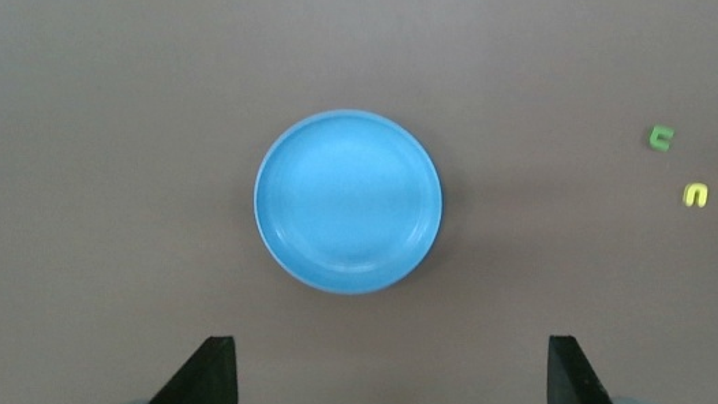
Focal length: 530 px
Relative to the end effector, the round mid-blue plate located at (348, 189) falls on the left.
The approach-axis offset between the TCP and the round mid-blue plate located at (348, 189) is 41.0 centimetres.
